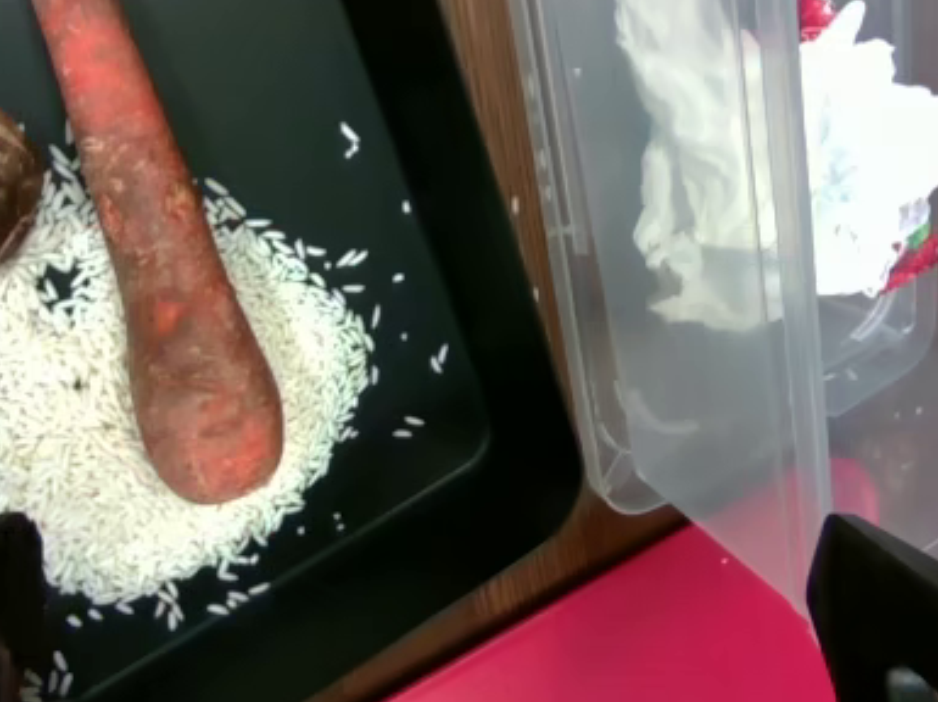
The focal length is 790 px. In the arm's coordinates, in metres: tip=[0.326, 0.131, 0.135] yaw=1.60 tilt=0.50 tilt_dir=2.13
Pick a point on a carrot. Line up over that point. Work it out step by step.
Carrot: at (205, 393)
Spot straight below the gripper: (233, 322)
Gap right in the picture ≈ -0.008 m
Gap up in the picture ≈ -0.016 m
Picture right, in the arm's axes = (cos(yaw), sin(yaw)) = (cos(1.60), sin(1.60)) = (-0.029, 1.000)
Picture up, in the arm's axes = (-sin(yaw), cos(yaw)) = (-1.000, -0.029)
Move = gap right × picture right + gap up × picture up = -0.008 × (-0.029, 1.000) + (-0.016) × (-1.000, -0.029) = (0.016, -0.008) m
Target = tip + move = (0.326, 0.131) + (0.016, -0.008) = (0.342, 0.123) m
Length of the move = √(0.016² + (-0.008)²) = 0.018 m
Lined up already (within 0.02 m)? 0.018 < 0.02, so yes
